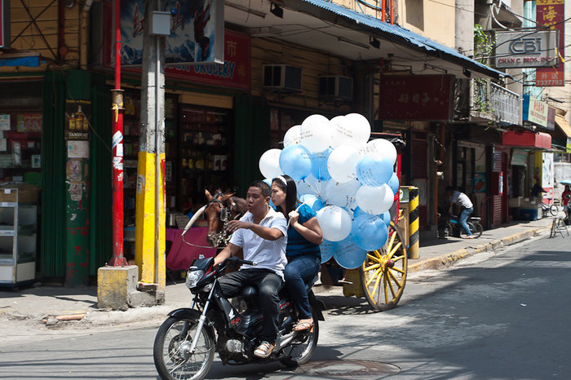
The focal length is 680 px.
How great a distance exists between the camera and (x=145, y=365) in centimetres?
641

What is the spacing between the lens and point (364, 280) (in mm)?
9008

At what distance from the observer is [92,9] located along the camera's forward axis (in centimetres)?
1088

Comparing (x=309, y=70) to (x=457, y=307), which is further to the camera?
(x=309, y=70)

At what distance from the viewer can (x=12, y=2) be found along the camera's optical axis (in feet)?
36.1

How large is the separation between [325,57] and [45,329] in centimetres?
1060

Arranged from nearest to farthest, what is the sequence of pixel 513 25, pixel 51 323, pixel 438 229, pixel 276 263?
pixel 276 263 → pixel 51 323 → pixel 438 229 → pixel 513 25

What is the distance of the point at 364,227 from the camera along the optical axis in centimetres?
788

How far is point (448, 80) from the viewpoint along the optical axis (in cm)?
1698

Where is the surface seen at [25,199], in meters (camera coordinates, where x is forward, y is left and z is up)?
(10.77, 4.08, -0.15)

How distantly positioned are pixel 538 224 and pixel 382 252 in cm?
2051

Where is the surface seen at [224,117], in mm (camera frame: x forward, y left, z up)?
(14023, 1244, 1495)

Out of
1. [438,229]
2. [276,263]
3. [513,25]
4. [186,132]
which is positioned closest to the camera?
[276,263]

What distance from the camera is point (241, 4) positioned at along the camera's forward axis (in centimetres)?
1176

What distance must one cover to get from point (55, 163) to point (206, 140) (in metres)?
3.50

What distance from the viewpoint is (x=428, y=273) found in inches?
555

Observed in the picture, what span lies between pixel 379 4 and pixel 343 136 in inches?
503

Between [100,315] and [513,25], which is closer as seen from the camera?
[100,315]

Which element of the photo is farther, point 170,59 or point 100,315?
point 170,59

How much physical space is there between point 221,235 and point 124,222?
2.63 meters

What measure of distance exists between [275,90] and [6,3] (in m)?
6.27

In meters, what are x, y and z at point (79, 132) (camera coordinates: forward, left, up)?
(10.71, 3.22, 0.90)

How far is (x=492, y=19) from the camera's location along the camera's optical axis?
27.7 meters
